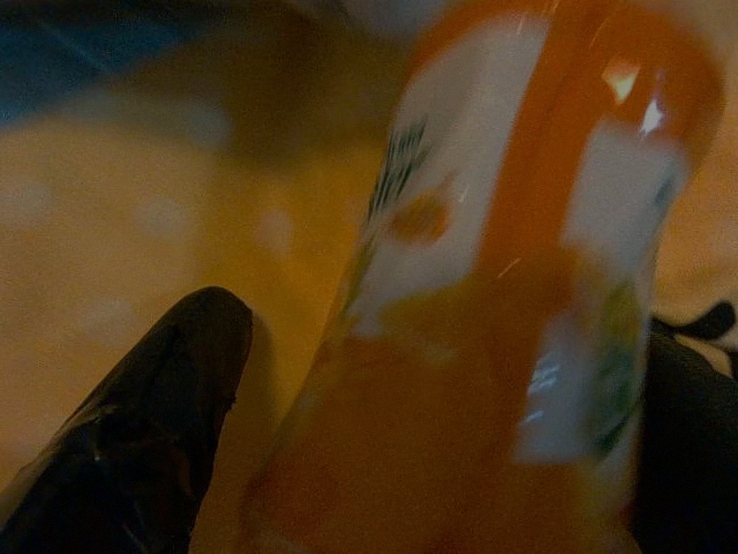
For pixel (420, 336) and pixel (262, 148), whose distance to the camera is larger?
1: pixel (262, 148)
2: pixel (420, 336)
1: pixel (262, 148)
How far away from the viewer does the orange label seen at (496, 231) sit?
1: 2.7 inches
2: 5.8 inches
1: 2.7 inches
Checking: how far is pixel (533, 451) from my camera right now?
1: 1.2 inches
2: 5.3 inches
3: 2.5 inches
3: 2.5 inches
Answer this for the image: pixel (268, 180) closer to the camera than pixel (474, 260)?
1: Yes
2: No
2: No
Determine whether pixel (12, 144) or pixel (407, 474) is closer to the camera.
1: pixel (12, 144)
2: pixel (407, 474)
2: pixel (407, 474)
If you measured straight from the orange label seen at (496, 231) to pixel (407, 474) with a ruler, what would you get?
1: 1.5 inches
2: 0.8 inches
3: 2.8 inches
1: 1.5 inches
